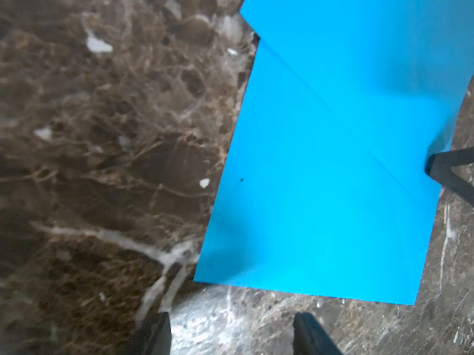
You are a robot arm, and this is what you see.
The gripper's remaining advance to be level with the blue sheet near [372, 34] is 0.10 m.
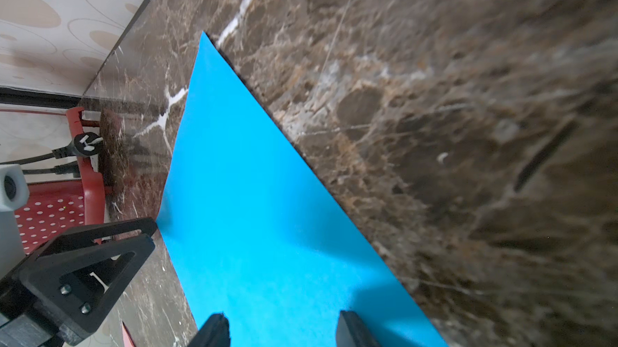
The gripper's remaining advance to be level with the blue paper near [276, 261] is 0.03 m.
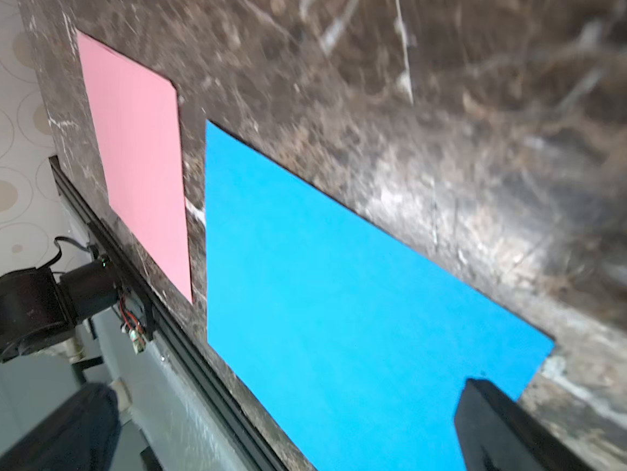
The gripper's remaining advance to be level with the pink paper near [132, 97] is 0.23 m.
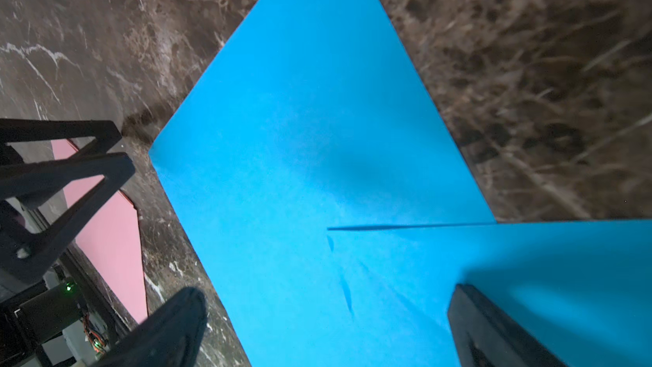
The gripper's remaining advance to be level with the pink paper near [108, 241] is 0.16 m.
